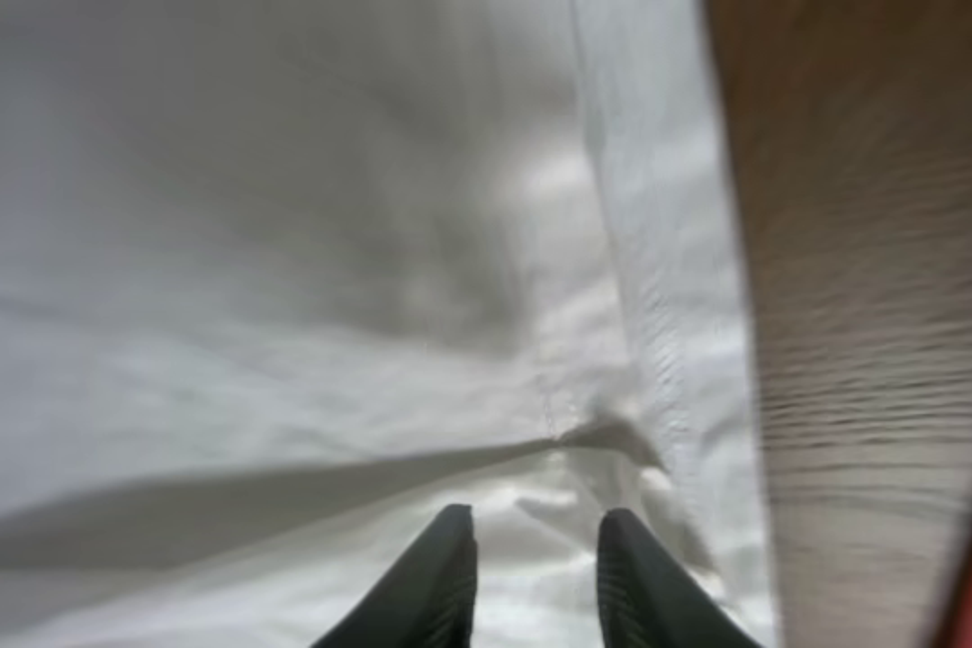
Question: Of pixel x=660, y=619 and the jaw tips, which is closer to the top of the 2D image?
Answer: the jaw tips

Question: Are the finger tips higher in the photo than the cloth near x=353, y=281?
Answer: no

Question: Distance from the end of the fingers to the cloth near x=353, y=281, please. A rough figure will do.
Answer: 67 mm

